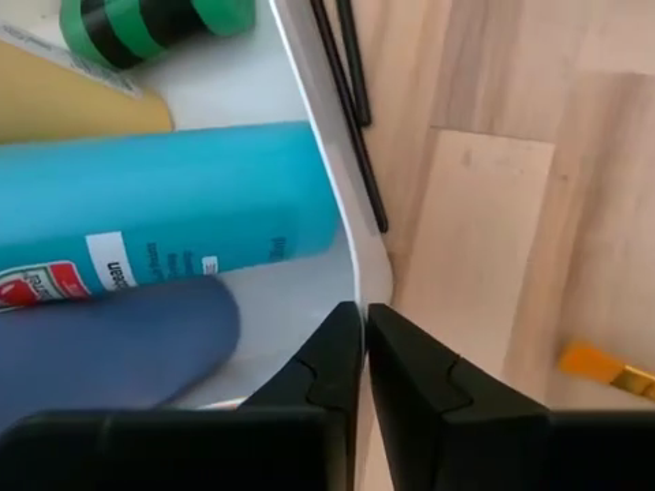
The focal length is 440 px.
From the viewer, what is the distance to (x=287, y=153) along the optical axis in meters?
0.130

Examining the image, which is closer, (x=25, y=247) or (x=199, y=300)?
(x=25, y=247)

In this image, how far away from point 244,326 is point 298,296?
2.5cm

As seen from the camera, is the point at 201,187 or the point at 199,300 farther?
the point at 199,300

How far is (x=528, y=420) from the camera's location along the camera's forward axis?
0.037 meters

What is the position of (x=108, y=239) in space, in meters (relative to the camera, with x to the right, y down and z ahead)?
(-0.059, -0.002, 0.118)

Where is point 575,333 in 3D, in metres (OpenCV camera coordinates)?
(0.089, 0.032, 0.157)

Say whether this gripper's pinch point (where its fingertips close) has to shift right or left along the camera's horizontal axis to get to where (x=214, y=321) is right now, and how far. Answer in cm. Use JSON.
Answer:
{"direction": "left", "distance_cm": 5.1}

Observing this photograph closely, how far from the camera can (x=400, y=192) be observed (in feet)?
0.569

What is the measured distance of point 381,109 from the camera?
0.567 ft

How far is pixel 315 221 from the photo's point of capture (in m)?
0.136

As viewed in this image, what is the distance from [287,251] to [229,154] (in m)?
0.034

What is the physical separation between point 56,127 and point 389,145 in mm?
119

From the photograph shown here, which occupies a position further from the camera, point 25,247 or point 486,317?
point 486,317

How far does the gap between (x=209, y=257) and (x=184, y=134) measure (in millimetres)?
37

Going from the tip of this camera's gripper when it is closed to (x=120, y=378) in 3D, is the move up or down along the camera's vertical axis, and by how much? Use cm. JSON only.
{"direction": "down", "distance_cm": 2.0}

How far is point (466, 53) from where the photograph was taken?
162 mm

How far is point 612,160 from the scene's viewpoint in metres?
0.150

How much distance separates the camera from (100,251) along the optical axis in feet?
0.389

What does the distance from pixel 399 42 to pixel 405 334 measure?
0.127m

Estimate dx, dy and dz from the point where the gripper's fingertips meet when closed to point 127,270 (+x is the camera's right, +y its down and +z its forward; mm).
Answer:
(-66, -13, 15)

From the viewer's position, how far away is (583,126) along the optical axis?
5.97 inches

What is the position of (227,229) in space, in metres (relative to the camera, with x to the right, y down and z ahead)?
(-0.029, -0.004, 0.127)

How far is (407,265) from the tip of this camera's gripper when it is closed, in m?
0.070
